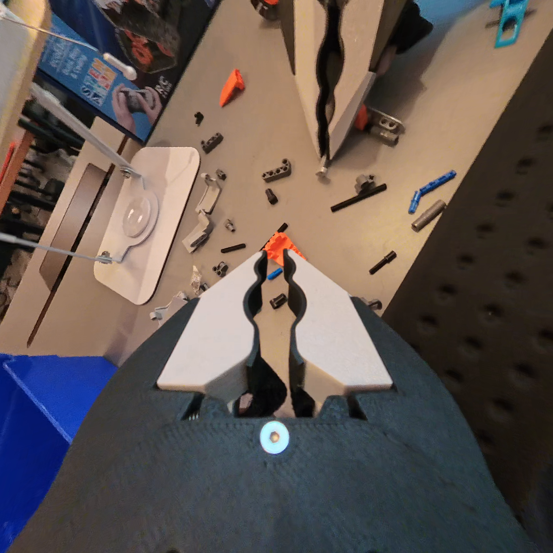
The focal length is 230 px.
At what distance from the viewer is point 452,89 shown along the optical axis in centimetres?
18.0

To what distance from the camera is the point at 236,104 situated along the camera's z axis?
0.964 ft

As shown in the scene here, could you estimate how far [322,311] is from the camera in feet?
0.287

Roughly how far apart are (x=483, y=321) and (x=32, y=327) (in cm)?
68.1

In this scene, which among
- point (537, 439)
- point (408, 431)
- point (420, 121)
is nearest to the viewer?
point (408, 431)

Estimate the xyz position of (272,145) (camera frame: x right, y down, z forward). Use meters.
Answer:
(-0.005, -0.144, 0.255)

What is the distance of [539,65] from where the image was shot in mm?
148

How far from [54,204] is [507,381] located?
2.218 meters

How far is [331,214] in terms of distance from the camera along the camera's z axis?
0.686ft

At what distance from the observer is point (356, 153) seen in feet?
0.684

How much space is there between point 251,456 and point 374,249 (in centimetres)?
17.3

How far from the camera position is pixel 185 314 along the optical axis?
86mm

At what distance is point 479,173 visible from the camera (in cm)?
15.1

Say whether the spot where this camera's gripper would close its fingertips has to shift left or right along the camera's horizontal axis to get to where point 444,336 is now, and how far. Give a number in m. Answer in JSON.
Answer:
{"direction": "right", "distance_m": 0.101}

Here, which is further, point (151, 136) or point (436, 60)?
point (151, 136)

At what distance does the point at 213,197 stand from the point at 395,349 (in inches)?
10.40

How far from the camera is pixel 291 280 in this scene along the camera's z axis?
10.5 cm

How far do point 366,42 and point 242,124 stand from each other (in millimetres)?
167

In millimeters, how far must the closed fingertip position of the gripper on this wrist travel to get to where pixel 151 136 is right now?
370

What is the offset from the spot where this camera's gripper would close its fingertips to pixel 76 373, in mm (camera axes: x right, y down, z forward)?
(-219, 122, 102)

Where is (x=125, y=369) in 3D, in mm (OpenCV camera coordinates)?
(-44, 27, 67)

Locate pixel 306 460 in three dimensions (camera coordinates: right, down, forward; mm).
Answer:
(6, 36, 46)

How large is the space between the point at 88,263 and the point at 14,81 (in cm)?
27.0

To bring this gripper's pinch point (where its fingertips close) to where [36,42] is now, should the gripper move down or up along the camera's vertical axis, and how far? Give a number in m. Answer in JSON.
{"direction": "up", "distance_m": 0.187}

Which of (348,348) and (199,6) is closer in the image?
(348,348)

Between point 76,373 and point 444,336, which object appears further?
point 76,373

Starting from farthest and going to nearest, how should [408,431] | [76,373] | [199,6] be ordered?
1. [199,6]
2. [76,373]
3. [408,431]
